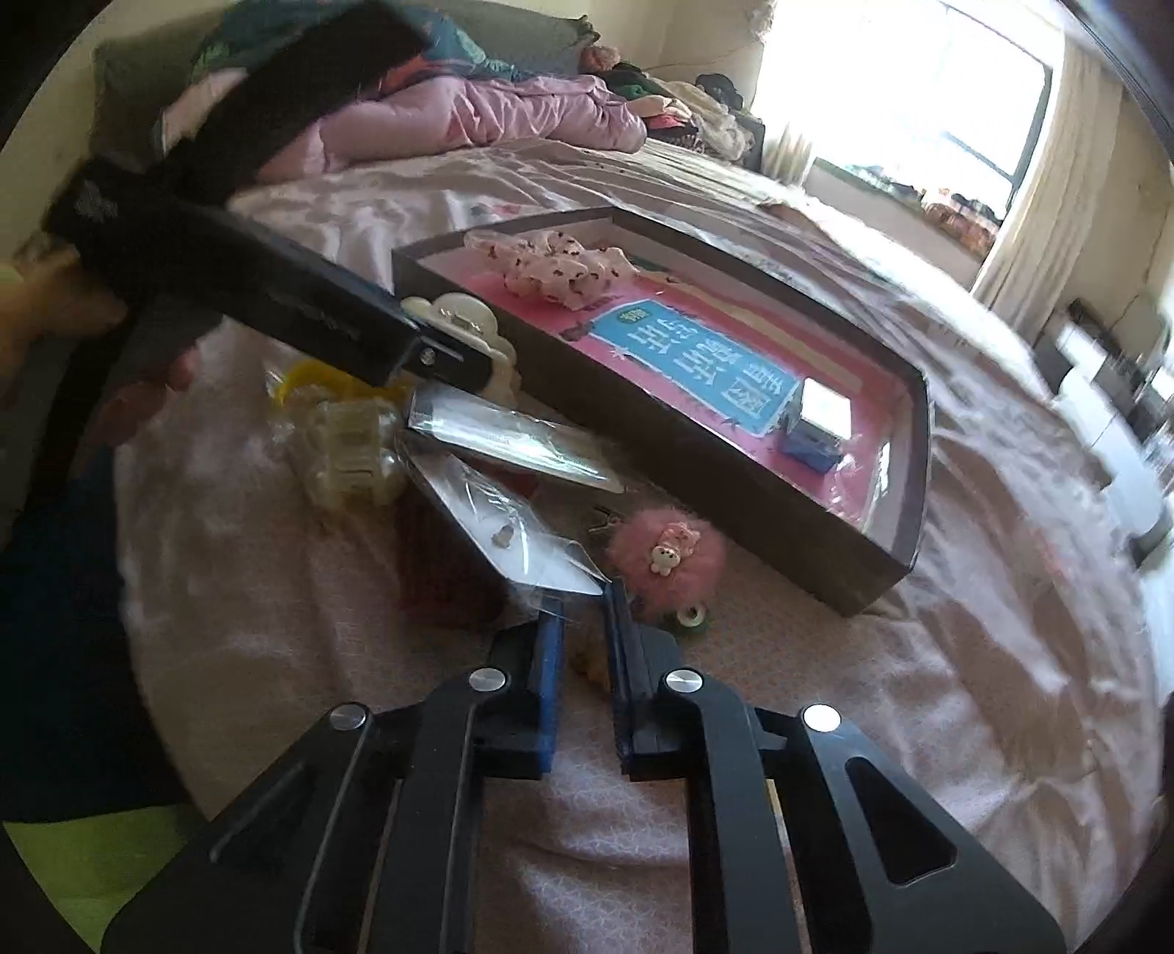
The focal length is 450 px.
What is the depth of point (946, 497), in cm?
21.9
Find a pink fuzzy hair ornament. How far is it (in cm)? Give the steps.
Location: (666, 555)
Endpoints: (644, 510), (697, 604)
Size in the image = √((697 - 644)² + (604 - 510)²) = 108 px
Real size ≈ 3.4 cm
Distance = focal length × real size / size in the image = 450 × 3.4 / 108 = 14.2 cm
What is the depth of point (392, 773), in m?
0.06
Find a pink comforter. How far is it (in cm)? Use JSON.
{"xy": [442, 114], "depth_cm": 61.1}
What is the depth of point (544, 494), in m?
0.17
